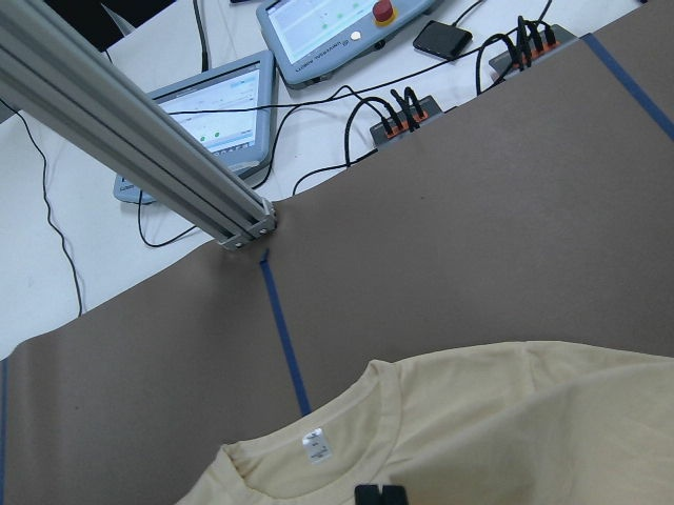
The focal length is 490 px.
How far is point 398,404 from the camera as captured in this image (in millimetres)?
419

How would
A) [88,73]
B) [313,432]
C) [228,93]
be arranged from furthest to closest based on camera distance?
[228,93] > [313,432] > [88,73]

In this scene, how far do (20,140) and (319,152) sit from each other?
77.1 cm

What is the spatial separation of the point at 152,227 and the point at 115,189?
0.106m

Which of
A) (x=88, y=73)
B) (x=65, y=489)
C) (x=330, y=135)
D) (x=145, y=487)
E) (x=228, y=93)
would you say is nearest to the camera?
(x=88, y=73)

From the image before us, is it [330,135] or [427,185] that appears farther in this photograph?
[330,135]

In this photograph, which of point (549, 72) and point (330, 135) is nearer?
point (549, 72)

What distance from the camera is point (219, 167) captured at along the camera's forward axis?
46.8 cm

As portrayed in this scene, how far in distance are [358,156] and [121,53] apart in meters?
0.675

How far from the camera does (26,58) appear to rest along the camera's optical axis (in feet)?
1.060

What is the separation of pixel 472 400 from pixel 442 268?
11.9 cm

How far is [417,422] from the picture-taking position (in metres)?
0.408

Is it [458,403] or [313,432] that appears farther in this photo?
[313,432]

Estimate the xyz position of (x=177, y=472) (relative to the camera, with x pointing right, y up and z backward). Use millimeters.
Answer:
(-158, -218, -477)

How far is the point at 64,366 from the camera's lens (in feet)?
1.947

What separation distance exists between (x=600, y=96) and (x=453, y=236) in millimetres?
191

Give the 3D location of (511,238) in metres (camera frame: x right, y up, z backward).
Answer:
(0.155, 0.011, -0.438)

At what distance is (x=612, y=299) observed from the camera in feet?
1.267

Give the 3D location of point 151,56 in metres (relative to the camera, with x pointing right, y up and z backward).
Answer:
(-0.376, 0.391, -0.977)

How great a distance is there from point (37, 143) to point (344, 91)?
717 mm

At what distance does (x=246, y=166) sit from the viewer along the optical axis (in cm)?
71.1

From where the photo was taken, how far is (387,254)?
18.90 inches

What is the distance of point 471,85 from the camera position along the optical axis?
0.633 meters
